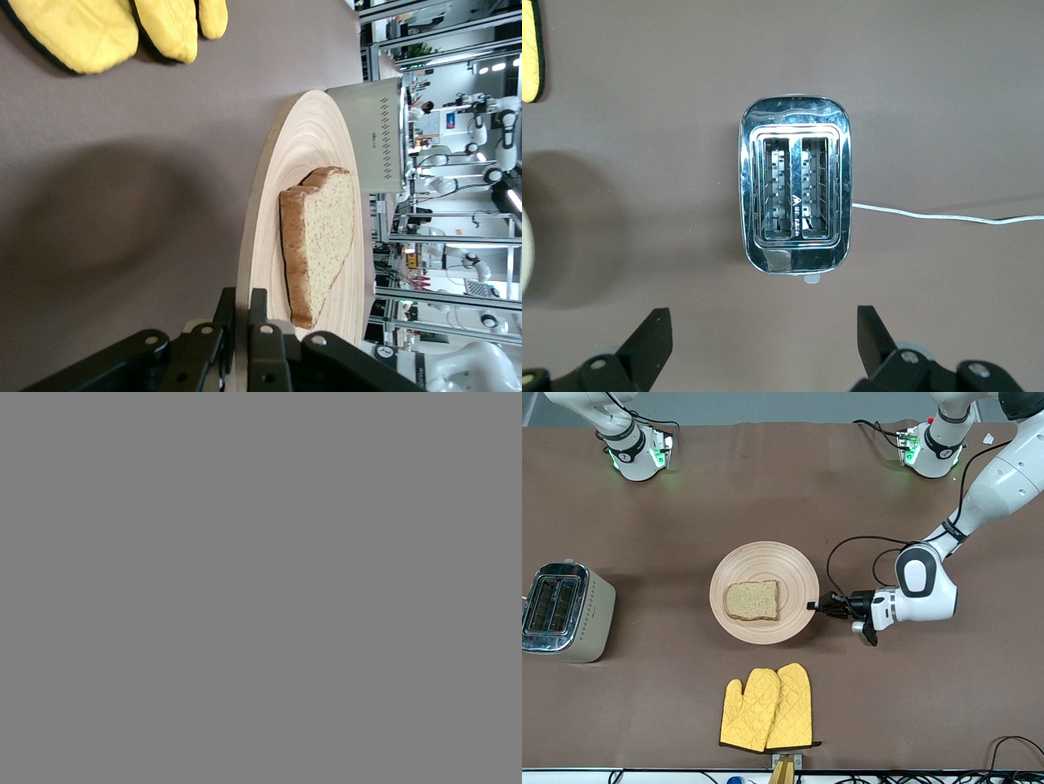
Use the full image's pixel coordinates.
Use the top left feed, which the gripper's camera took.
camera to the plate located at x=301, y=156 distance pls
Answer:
227 mm
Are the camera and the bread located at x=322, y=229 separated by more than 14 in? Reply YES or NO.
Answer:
NO
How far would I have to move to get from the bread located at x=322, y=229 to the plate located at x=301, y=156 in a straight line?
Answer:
55 mm
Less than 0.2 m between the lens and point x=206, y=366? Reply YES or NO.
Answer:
YES
